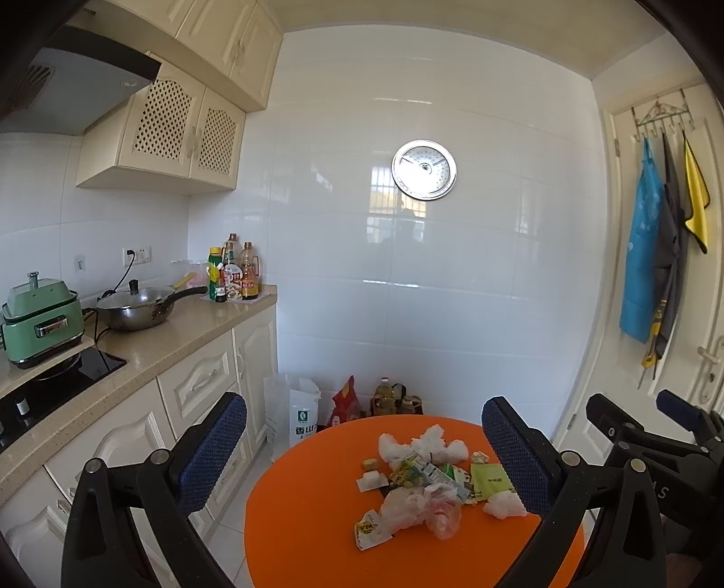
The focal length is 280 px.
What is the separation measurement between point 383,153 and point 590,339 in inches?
60.14

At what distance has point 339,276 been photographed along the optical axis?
134.8cm

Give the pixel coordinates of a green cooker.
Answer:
(40, 321)

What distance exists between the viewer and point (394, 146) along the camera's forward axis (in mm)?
1166

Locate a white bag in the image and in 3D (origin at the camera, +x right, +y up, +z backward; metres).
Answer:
[301, 418], at (-0.281, -0.567, -1.302)

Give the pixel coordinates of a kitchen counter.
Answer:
(150, 343)

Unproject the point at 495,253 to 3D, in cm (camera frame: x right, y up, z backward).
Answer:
(65.7, 24.5, -121.6)

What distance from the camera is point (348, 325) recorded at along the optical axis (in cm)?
140.0

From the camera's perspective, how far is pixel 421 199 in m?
1.204

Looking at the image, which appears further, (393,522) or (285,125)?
(285,125)

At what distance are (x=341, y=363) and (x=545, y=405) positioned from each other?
1.276 meters

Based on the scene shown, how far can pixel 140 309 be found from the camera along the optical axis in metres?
0.755

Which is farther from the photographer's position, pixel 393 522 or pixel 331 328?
pixel 331 328

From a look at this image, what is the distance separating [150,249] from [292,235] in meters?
0.751

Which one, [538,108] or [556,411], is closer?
[538,108]

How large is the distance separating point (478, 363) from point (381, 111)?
136.7cm

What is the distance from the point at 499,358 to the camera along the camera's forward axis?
4.376 ft

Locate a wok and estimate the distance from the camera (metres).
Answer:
(136, 310), 0.746 metres

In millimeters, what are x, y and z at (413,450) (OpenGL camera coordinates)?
(114, -301, -520)

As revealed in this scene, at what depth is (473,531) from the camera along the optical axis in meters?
0.327

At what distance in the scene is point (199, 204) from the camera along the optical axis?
53.10 inches
